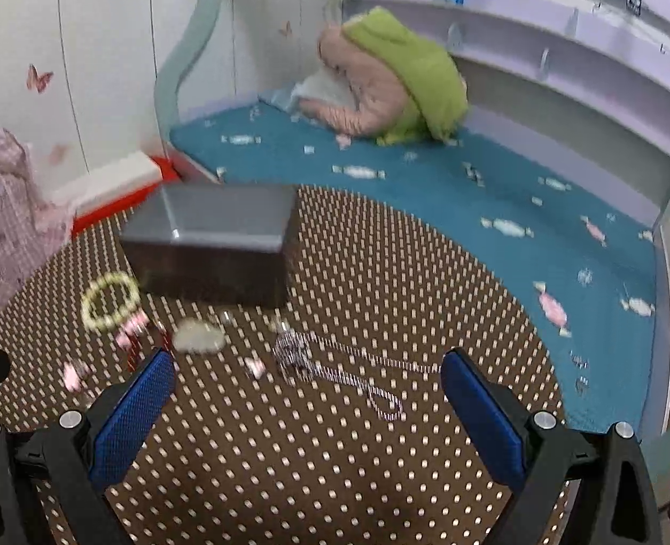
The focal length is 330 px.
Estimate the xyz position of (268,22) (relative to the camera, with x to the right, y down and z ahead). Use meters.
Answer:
(-0.304, -1.238, 1.271)

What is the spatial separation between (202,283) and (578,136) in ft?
5.016

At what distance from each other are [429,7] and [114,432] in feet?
5.921

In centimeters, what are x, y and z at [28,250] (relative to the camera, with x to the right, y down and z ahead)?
(-97.6, -5.7, 71.1)

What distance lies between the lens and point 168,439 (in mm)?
184

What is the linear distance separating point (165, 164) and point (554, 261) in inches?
59.24

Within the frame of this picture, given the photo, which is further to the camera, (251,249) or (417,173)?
(417,173)

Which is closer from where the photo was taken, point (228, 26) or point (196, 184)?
point (196, 184)

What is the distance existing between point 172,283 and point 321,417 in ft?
0.542

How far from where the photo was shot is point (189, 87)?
1.224 m

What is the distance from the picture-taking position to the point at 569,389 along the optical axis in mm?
494

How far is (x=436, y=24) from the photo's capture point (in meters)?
1.214

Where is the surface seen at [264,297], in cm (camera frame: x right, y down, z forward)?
(-5.7, 2.0, 26.3)

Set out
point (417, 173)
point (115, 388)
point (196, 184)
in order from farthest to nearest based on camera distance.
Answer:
point (417, 173) > point (196, 184) > point (115, 388)

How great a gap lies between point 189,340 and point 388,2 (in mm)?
1854

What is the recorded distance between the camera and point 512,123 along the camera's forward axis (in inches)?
49.84

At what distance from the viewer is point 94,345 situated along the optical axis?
227 mm

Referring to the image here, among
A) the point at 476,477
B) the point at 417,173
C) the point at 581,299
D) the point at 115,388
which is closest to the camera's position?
the point at 115,388

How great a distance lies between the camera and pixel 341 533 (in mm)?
153

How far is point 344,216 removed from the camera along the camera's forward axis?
378 mm

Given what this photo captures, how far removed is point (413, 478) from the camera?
0.591 ft

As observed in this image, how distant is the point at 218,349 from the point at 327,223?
0.625 ft

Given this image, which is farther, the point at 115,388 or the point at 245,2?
the point at 245,2
